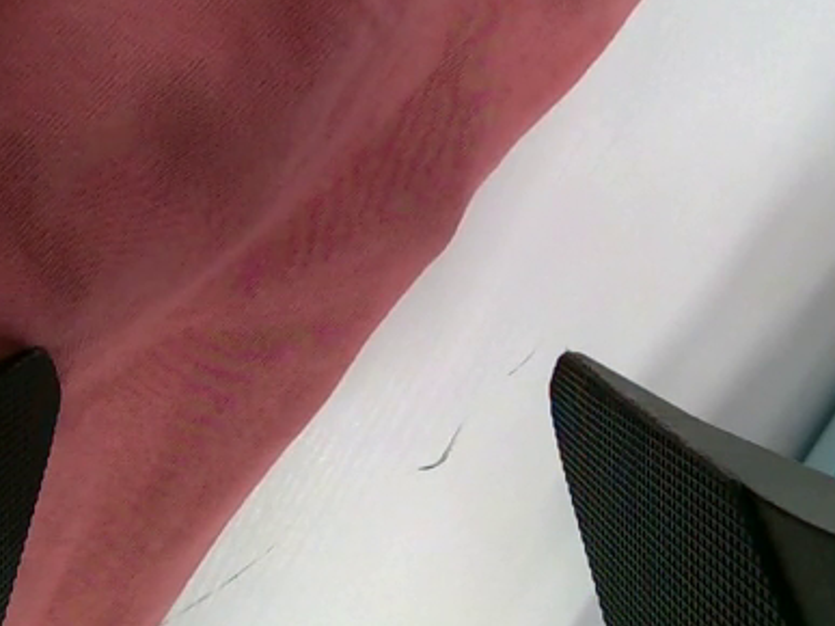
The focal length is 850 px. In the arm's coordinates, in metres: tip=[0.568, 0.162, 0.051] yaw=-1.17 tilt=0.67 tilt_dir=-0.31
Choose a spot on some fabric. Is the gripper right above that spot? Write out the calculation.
Fabric: at (121, 55)
Going straight down, the gripper lands at: (246, 309)
Gap right in the image ≈ -0.023 m
Gap up in the image ≈ 0.051 m
Image right, in the arm's axes = (cos(yaw), sin(yaw)) = (cos(-1.17), sin(-1.17)) = (0.390, -0.921)
Image up, in the arm's axes = (-sin(yaw), cos(yaw)) = (0.921, 0.390)
Move = gap right · image right + gap up · image up = -0.023 · (0.390, -0.921) + 0.051 · (0.921, 0.390) = (0.038, 0.041) m
Target = tip + move = (0.568, 0.162) + (0.038, 0.041) = (0.606, 0.203) m
Distance to move = √(0.038² + 0.041²) = 0.056 m
Lined up (within 0.02 m)? 0.056 ≥ 0.02, so no
